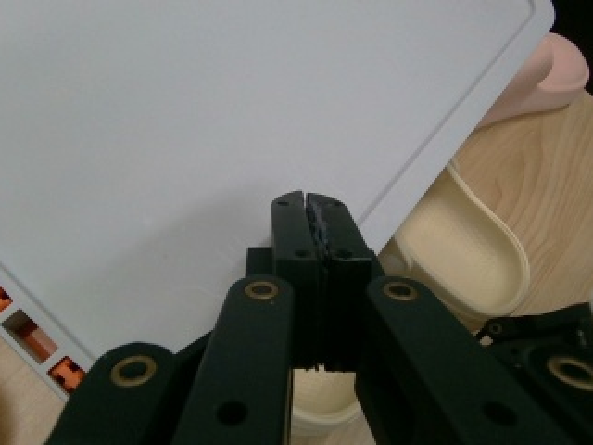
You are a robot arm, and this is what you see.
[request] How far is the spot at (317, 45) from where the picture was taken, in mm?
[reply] 143 millimeters
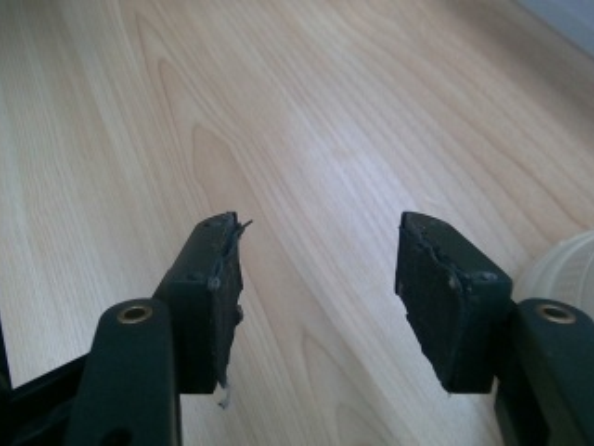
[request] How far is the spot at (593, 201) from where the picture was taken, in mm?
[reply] 181 millimeters
